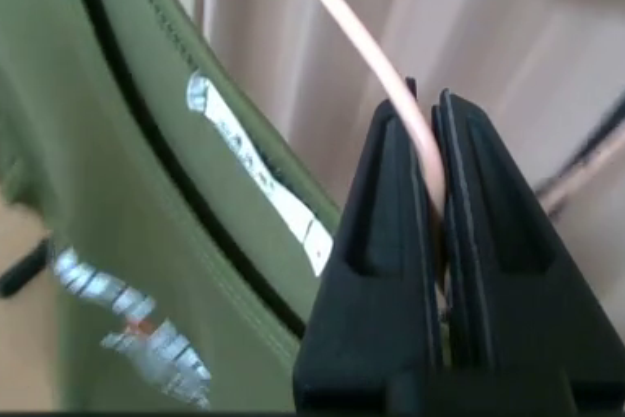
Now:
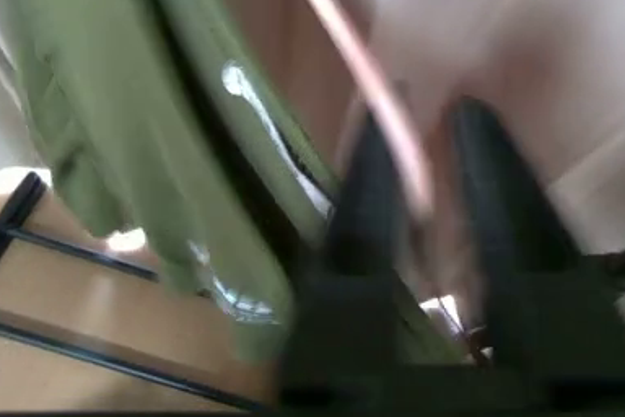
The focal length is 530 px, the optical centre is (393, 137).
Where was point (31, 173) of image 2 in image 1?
hidden
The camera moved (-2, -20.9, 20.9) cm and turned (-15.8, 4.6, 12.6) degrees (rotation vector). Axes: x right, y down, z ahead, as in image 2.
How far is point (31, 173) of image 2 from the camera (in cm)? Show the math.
Same point in image 1: hidden, so can't triangulate
Estimated depth ~ 106.9 cm
